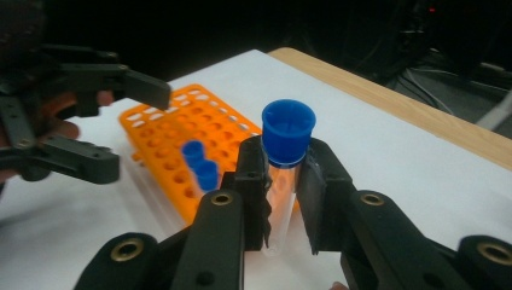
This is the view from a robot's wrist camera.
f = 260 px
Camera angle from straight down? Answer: 47°.
